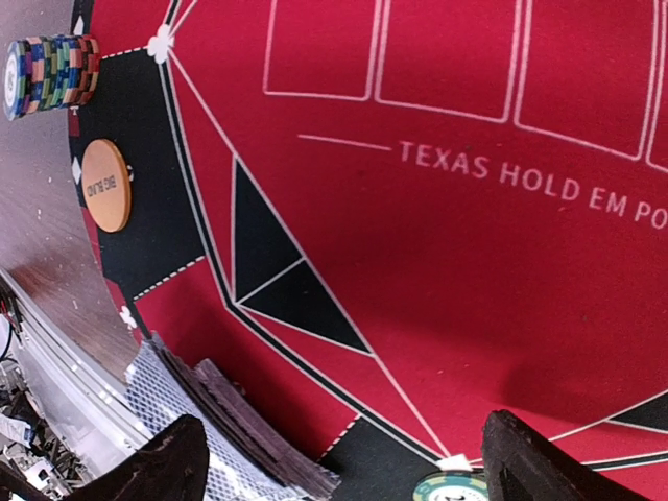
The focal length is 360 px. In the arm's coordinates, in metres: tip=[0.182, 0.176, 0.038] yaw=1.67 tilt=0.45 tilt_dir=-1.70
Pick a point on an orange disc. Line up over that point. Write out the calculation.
Orange disc: at (105, 182)
Going straight down, the gripper lands at: (380, 380)
Offset right in the image ≈ -0.139 m
Offset up in the image ≈ 0.069 m
Image right, in the arm's axes = (cos(yaw), sin(yaw)) = (cos(1.67), sin(1.67)) = (-0.099, 0.995)
Image up, in the arm's axes = (-sin(yaw), cos(yaw)) = (-0.995, -0.099)
Move = offset right * image right + offset up * image up = -0.139 * (-0.099, 0.995) + 0.069 * (-0.995, -0.099) = (-0.055, -0.145) m
Target = tip + move = (0.182, 0.176) + (-0.055, -0.145) = (0.127, 0.031) m
Length of the move = sqrt((-0.055)^2 + (-0.145)^2) = 0.155 m
Lined up before the move (within 0.02 m)? 0.155 >= 0.02, so no
